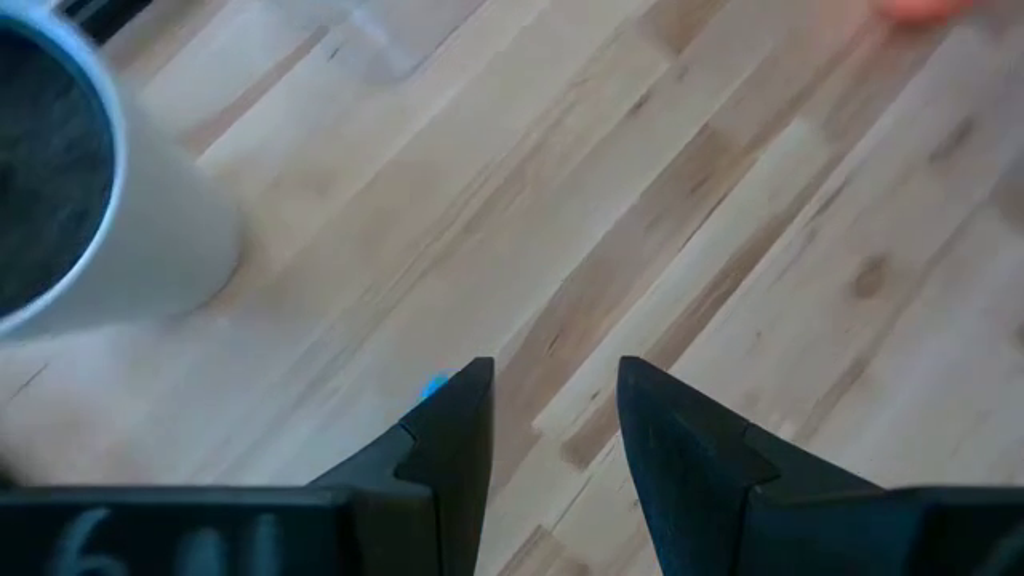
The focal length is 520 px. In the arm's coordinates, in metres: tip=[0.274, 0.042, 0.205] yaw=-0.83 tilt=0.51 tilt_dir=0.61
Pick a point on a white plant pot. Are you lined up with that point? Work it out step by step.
White plant pot: pixel (80, 191)
Spot straight below the gripper: (508, 377)
Gap right in the picture ≈ -0.175 m
Gap up in the picture ≈ 0.073 m
Picture right, in the arm's axes = (cos(yaw), sin(yaw)) = (cos(-0.83), sin(-0.83)) = (0.675, -0.738)
Picture up, in the arm's axes = (-sin(yaw), cos(yaw)) = (0.738, 0.675)
Move = gap right * picture right + gap up * picture up = -0.175 * (0.675, -0.738) + 0.073 * (0.738, 0.675) = (-0.064, 0.178) m
Target = tip + move = (0.274, 0.042) + (-0.064, 0.178) = (0.210, 0.220) m
Length of the move = sqrt((-0.064)^2 + 0.178^2) = 0.189 m
Lined up (within 0.02 m)? 0.189 >= 0.02, so no
